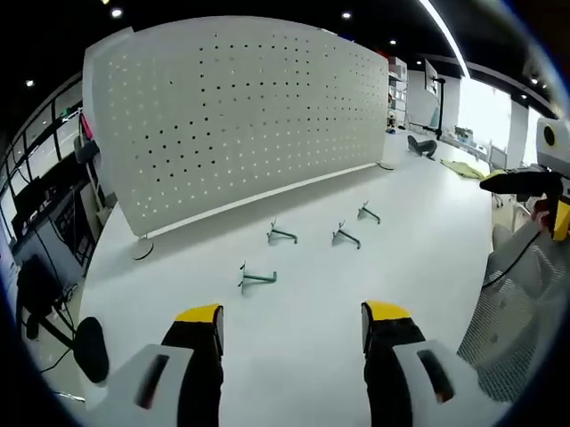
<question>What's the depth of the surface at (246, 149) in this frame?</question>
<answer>~32.3 cm</answer>
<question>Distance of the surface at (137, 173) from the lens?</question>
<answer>~23.0 cm</answer>
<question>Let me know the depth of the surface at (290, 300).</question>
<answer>~19.9 cm</answer>
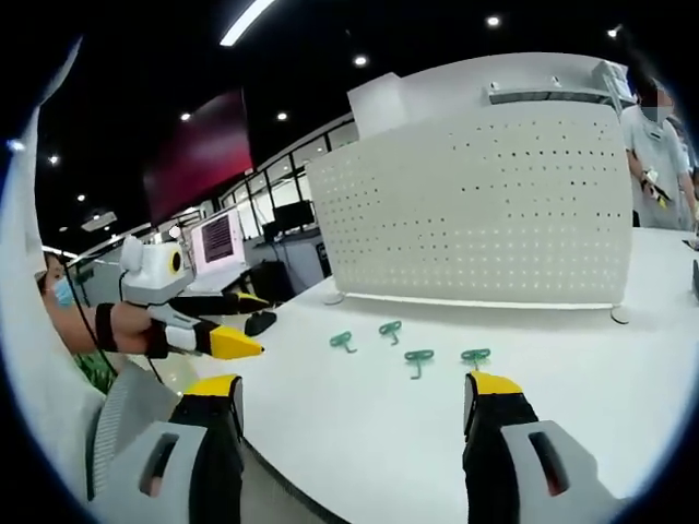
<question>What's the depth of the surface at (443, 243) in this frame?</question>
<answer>~41.7 cm</answer>
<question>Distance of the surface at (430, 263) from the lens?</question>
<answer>~45.0 cm</answer>
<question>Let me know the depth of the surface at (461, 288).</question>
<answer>~42.8 cm</answer>
